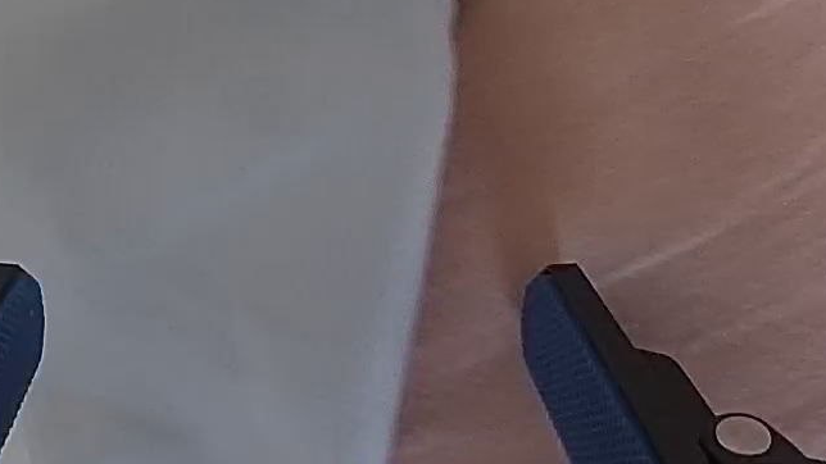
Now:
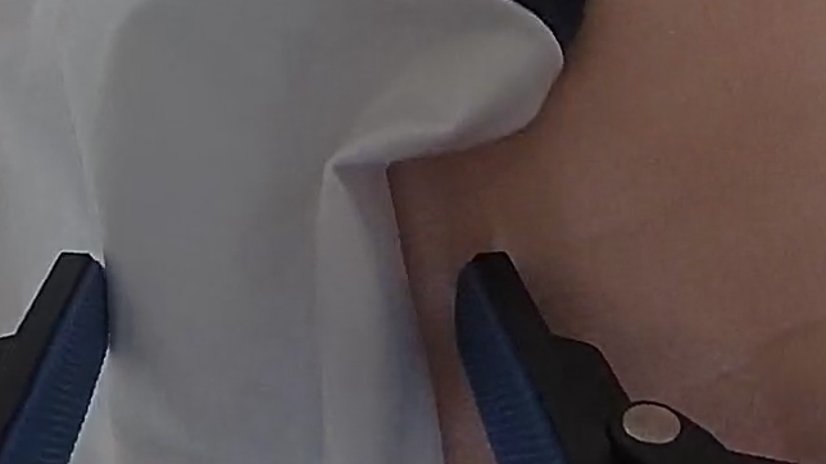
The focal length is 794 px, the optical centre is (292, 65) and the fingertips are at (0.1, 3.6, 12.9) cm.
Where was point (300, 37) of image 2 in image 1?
[207, 38]
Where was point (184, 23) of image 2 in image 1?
[90, 31]
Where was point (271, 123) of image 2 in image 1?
[171, 122]
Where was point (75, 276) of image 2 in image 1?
[0, 288]
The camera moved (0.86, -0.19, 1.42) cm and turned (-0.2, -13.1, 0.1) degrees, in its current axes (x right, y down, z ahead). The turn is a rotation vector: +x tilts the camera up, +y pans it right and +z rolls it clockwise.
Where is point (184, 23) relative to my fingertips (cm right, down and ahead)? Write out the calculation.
Match in image 1: (90, 31)
Lens distortion: too large to triangulate
Depth ≈ 11.9 cm
Right of the camera = (x - centre x) × depth / focal length = (184 - 292) × 11.9 / 794 = -1.6 cm
Down from the camera = (y - centre y) × depth / focal length = (23 - 65) × 11.9 / 794 = -0.6 cm
From the fingertips = (right, down, depth) - fingertips = (-1.6, -0.6, 11.9) - (0.1, 3.6, 12.9) = (-1.7, -4.2, -1.0) cm
If I closed now, would that point be between the fingertips? no
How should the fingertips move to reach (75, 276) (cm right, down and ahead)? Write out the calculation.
Match in image 1: (0, 288)
Lens distortion: too large to triangulate
Depth ≈ 11.3 cm
Right of the camera ≈ -3.3 cm
Down from the camera ≈ 3.2 cm
From the fingertips = (right, down, depth) - fingertips = (-3.3, 3.2, 11.3) - (0.1, 3.6, 12.9) = (-3.4, -0.4, -1.6) cm
If I closed now, would that point be between the fingertips? maybe
